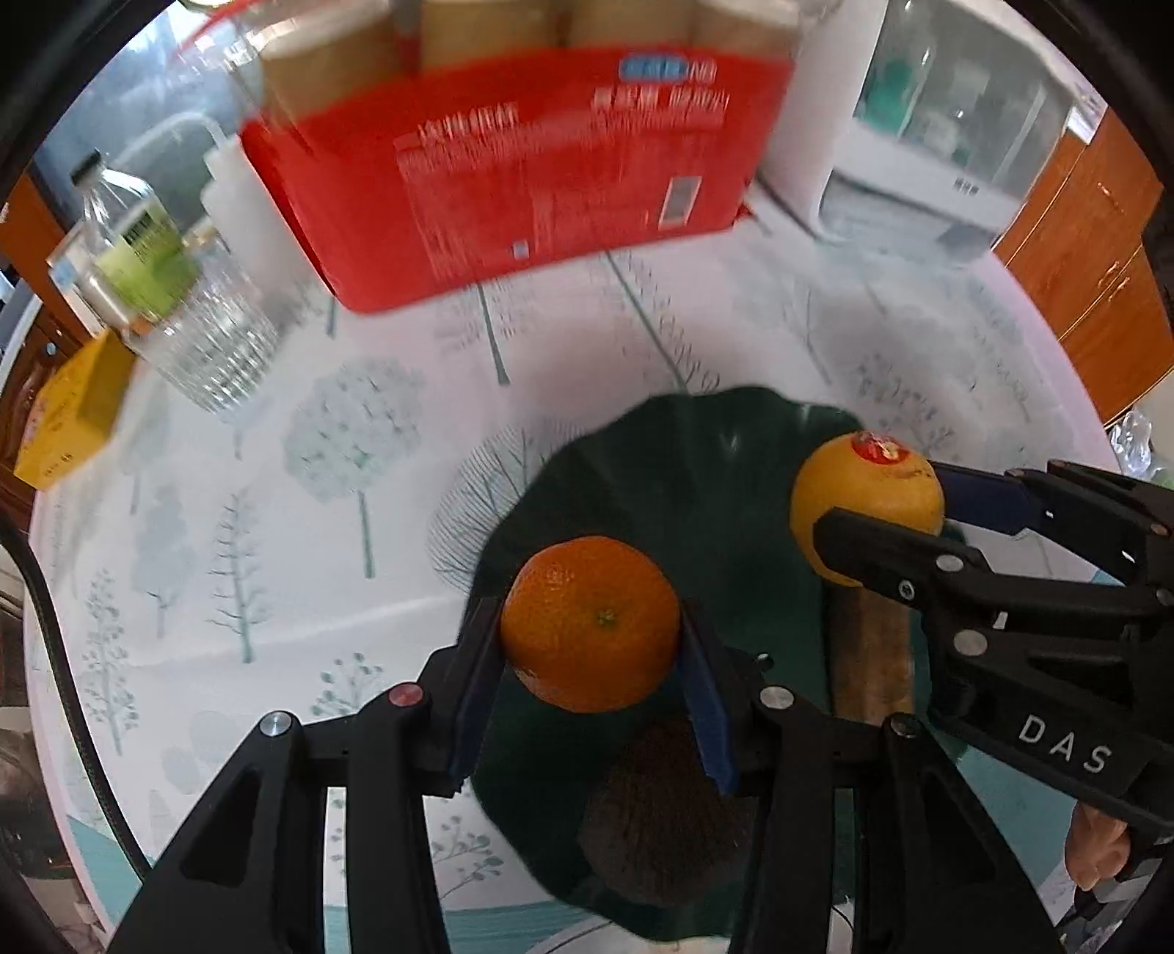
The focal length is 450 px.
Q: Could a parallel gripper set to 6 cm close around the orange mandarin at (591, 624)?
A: yes
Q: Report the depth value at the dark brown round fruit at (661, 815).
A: 10.4 cm
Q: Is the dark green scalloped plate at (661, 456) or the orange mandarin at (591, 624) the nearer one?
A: the orange mandarin
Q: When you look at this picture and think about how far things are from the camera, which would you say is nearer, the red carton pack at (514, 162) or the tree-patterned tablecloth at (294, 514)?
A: the red carton pack
